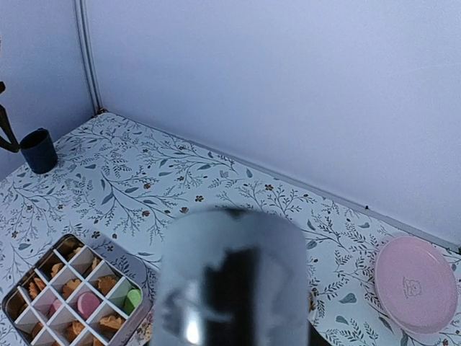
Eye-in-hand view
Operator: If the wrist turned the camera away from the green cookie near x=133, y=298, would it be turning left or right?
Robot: right
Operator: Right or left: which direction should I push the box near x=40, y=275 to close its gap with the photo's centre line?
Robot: right
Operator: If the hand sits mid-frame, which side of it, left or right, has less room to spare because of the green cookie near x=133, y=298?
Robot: left
